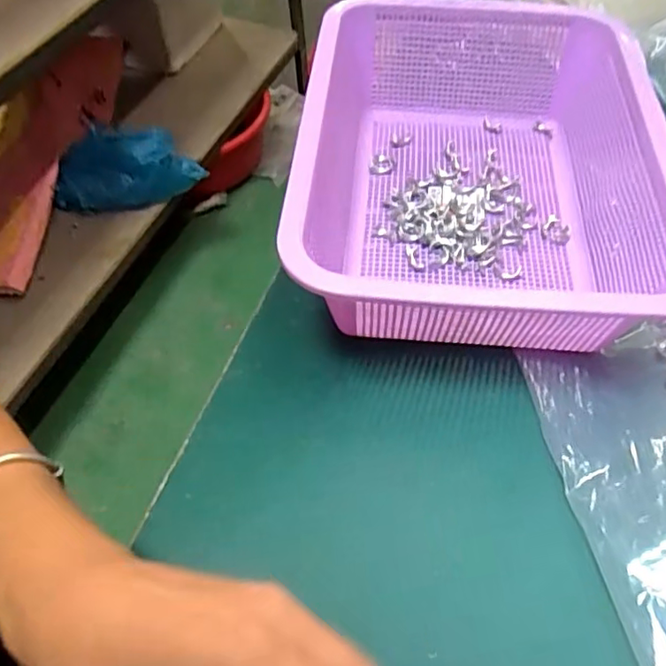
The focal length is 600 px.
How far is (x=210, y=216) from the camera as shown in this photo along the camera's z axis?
145.5 cm

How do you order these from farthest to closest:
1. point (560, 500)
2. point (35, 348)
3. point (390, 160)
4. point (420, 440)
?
point (35, 348), point (390, 160), point (420, 440), point (560, 500)

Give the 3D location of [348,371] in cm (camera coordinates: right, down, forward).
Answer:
(1.0, 2.4, 35.7)

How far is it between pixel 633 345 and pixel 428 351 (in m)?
0.125

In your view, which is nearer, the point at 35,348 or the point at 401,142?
the point at 401,142

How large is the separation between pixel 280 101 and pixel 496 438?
57.30 inches

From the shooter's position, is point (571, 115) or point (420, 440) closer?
point (420, 440)

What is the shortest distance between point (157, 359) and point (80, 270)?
0.821 feet

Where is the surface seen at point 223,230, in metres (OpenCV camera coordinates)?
(-0.253, -0.235, 1.418)

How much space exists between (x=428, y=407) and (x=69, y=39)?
1270 mm

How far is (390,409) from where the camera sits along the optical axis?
0.343m

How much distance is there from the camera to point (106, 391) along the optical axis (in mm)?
1223

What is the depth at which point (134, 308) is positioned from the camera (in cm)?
131.5

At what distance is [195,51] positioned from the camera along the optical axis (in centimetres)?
135.6

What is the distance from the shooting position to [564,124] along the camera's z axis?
472 mm

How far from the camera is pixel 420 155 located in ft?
1.531

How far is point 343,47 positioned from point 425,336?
0.739ft

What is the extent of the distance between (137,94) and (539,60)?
4.247 ft

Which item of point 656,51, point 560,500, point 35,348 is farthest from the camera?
point 35,348

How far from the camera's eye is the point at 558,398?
1.119 ft

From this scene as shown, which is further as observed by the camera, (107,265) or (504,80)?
(107,265)

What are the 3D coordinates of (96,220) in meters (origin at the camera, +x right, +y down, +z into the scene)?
(-0.454, -0.213, 1.187)

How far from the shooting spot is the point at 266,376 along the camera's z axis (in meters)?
0.360
